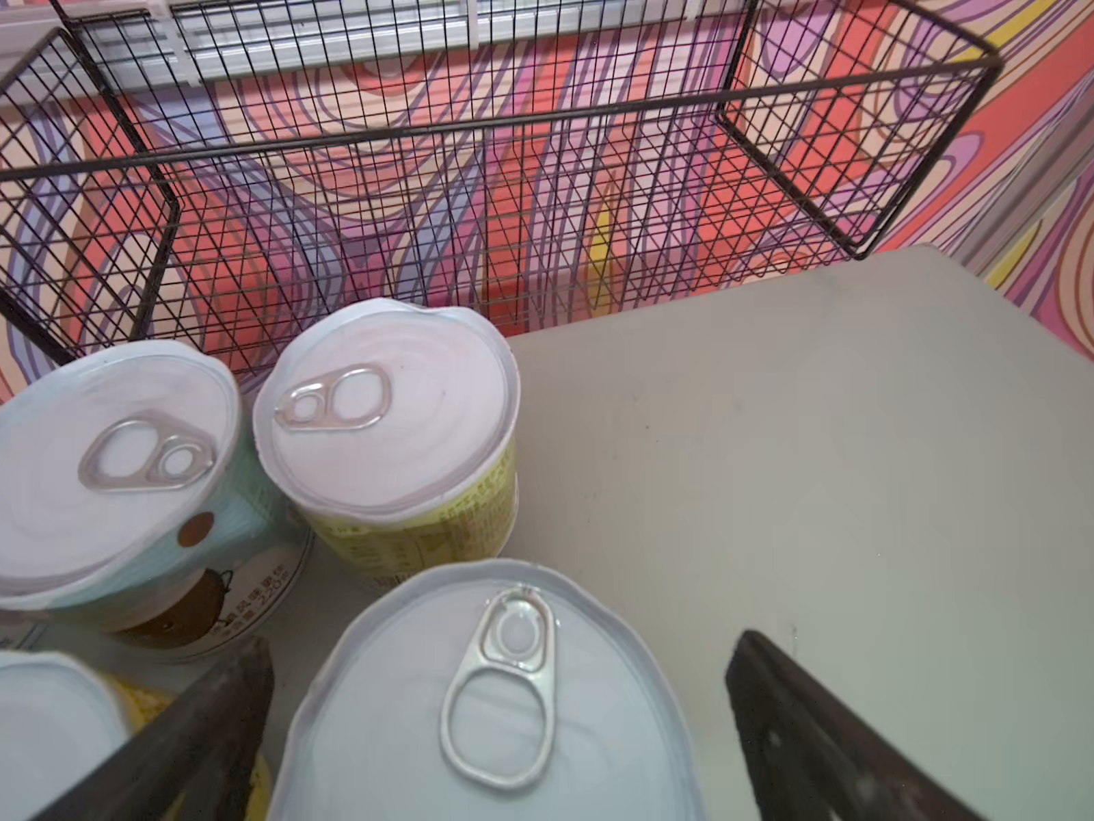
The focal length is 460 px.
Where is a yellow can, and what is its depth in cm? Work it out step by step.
Pixel: (390, 395)
Opposite edges: (270, 476), (518, 402)
Apparent size = sqrt((518 - 270)^2 + (476 - 402)^2) = 259 px
Actual size ≈ 6.8 cm
Depth = focal length * actual size / apparent size = 460 * 6.8 / 259 = 12.1 cm
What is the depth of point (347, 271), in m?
0.386
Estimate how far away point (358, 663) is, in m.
0.092
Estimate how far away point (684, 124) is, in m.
0.368
